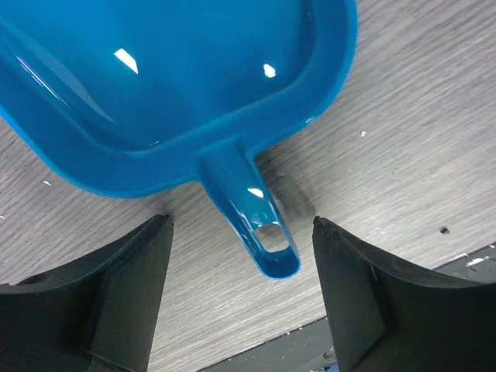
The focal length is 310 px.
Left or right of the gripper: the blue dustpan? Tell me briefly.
From what I can see, left.
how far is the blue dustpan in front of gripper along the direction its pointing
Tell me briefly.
Roughly 2.0 cm ahead of the tips.
